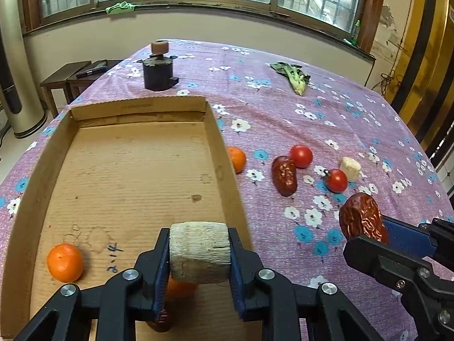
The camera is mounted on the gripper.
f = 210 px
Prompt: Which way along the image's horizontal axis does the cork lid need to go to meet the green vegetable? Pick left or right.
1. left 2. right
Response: 2

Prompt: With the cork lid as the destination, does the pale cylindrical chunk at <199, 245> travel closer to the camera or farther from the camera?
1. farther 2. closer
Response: 1

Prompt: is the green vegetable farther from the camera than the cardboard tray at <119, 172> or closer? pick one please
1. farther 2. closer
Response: 1

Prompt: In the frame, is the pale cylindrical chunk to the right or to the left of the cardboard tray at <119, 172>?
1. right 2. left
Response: 1

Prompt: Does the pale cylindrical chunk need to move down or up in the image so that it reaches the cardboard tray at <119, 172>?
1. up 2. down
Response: 1

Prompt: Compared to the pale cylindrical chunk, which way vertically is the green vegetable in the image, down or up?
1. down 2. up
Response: 2

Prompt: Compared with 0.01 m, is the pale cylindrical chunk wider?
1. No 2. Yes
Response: 2

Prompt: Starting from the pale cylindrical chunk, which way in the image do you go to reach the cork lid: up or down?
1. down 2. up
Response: 2

